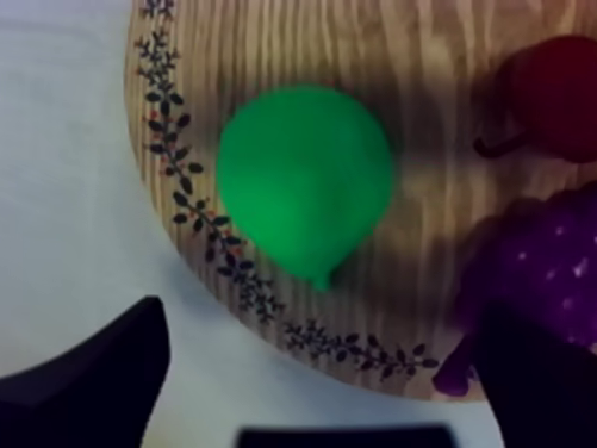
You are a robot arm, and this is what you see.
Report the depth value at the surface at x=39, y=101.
251 mm
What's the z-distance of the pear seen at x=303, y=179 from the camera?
164 mm
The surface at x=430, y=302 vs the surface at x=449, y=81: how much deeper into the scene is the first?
33 mm
